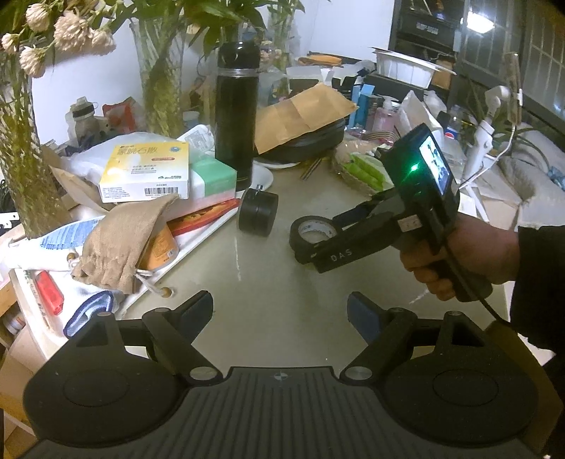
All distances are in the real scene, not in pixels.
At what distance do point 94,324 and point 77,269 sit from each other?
0.167 meters

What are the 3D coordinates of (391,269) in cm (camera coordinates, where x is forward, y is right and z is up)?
(32.8, 15.0, -4.6)

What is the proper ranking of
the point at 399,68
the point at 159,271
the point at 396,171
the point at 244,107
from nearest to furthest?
the point at 396,171
the point at 159,271
the point at 244,107
the point at 399,68

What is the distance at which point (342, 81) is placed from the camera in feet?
2.072

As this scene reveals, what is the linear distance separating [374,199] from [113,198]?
1.040ft

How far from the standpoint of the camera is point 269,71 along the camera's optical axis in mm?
645

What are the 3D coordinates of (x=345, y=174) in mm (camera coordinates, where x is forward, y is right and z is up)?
(487, 126, 116)

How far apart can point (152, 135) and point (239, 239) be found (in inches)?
8.81

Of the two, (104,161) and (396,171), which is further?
(104,161)

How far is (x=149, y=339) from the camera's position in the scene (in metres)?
0.078

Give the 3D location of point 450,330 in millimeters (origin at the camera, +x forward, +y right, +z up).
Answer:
(71, 58, -32)

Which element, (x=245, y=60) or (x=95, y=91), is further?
(x=95, y=91)

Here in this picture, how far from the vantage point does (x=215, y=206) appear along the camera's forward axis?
37.3cm

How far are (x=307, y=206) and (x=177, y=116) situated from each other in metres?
0.274

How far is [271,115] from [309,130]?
78 mm

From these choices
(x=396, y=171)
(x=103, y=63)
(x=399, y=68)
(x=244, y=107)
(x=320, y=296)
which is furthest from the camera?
(x=399, y=68)

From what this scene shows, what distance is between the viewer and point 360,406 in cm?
4.8

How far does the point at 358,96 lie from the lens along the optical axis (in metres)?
0.669

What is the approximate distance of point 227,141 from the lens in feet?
1.231

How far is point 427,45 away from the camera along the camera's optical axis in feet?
2.988

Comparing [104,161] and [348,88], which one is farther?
[348,88]

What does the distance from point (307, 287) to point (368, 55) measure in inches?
53.96

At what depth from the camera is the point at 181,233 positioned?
335mm
